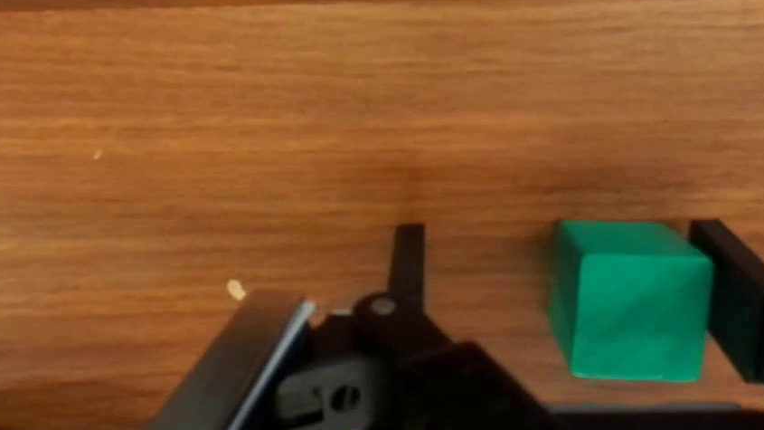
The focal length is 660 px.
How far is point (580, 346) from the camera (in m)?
0.152
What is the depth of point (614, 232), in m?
0.167
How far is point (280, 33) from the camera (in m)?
0.165
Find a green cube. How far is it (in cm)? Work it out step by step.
Pixel: (630, 272)
Endpoints: (550, 297), (709, 305)
Size in pixels = sqrt((709 - 550)**2 + (305 - 297)**2) = 159 px
True size ~ 3.8 cm
Distance from the camera = focal length * true size / size in pixels = 660 * 3.8 / 159 = 15.8 cm
